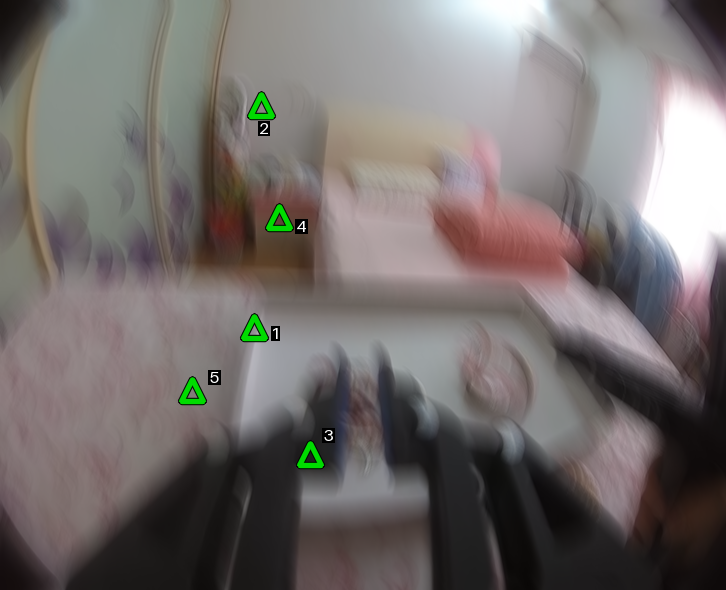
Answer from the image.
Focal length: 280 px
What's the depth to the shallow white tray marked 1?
Depth: 23.8 centimetres.

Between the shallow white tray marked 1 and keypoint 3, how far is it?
That's roughly 19.2 centimetres.

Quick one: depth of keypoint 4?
Estimated at 179.1 centimetres.

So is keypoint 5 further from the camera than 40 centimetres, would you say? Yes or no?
no

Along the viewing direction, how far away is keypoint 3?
Looks like 6.5 centimetres.

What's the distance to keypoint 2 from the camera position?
Approximately 160.3 centimetres.

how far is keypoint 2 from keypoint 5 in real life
They're about 213.7 centimetres apart.

